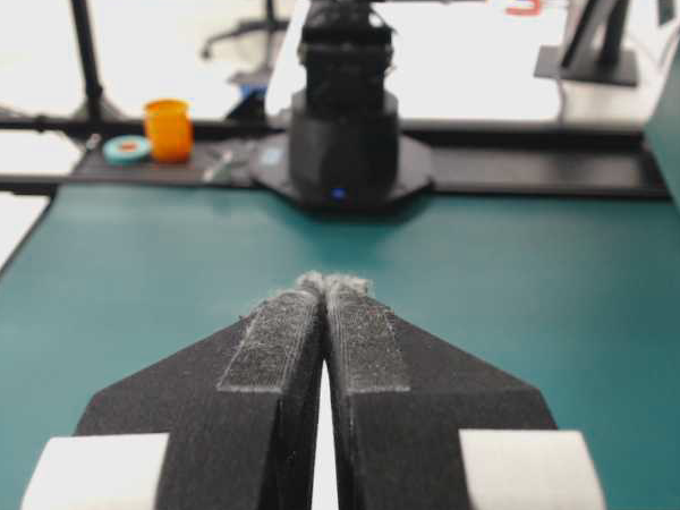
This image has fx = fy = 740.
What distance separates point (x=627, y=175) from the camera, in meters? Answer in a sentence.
Point (x=627, y=175) lies at roughly 0.894 meters from the camera.

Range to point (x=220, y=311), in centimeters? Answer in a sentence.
The z-distance from the camera to point (x=220, y=311) is 63.0 centimeters.

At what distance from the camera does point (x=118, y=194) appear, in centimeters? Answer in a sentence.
Along the camera's viewing axis, point (x=118, y=194) is 80.7 centimeters out.

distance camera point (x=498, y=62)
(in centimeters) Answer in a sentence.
Point (x=498, y=62) sits 125.3 centimeters from the camera.

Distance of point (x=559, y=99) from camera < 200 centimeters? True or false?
true

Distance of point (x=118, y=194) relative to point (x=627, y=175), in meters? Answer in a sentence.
As the crow flies, point (x=627, y=175) to point (x=118, y=194) is 0.597 meters.

